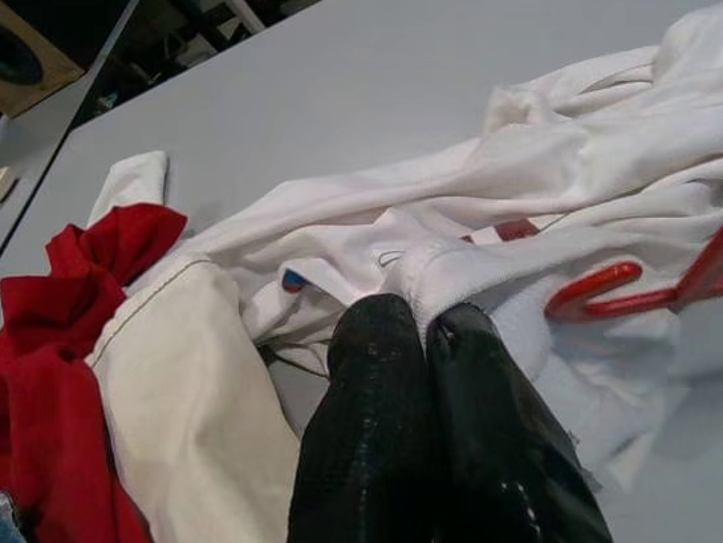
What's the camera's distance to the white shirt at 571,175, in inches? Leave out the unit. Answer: 8.6
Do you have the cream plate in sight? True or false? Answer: False
